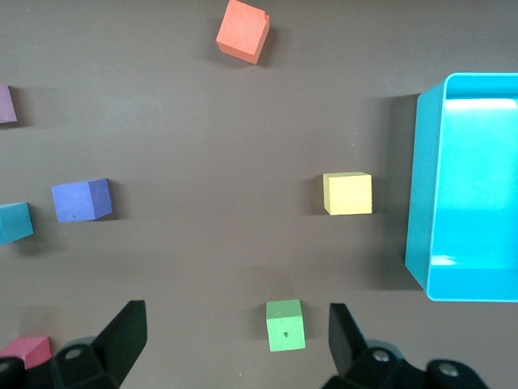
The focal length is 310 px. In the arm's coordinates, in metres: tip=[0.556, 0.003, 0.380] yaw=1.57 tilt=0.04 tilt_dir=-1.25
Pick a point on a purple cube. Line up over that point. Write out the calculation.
Purple cube: pixel (79, 202)
Spot straight below the gripper: (261, 201)
Offset right in the picture ≈ -0.289 m
Offset up in the picture ≈ 0.011 m
Picture right, in the arm's axes = (cos(yaw), sin(yaw)) = (cos(1.57), sin(1.57)) = (0.001, 1.000)
Picture up, in the arm's axes = (-sin(yaw), cos(yaw)) = (-1.000, 0.001)
Move = offset right * picture right + offset up * picture up = -0.289 * (0.001, 1.000) + 0.011 * (-1.000, 0.001) = (-0.011, -0.289) m
New position = tip + move = (0.556, 0.003) + (-0.011, -0.289) = (0.545, -0.286) m
Distance to move = sqrt((-0.011)^2 + (-0.289)^2) = 0.289 m
Lined up already (within 0.02 m)? 0.289 >= 0.02, so no
